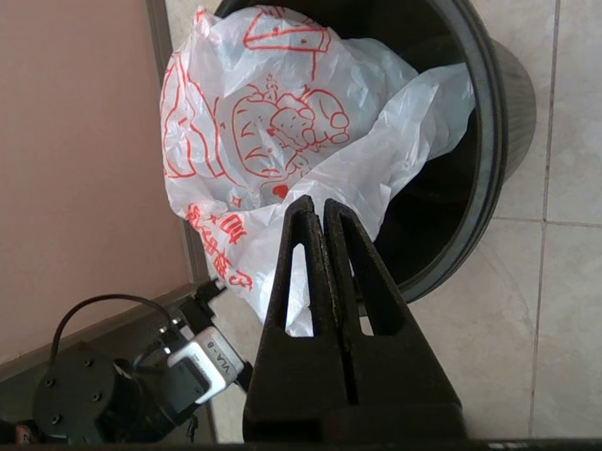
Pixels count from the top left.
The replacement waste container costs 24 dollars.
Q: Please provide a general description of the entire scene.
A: A black gripper points towards a dark round bin standing on a pale tiled floor, with a white plastic bag with red printing lying partly inside it and over its rim. A second robotic device, with a cable and a light-coloured labelled part, is visible at the lower left. A pinkish-brown surface occupies the upper left of the view.
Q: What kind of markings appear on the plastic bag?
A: Red cartoon drawings and lettering
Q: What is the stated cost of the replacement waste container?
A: The replacement waste container costs 24 dollars.
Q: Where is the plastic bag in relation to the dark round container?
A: Partly inside it and over its rim
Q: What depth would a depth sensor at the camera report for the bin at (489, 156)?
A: The depth is 8.8 in.
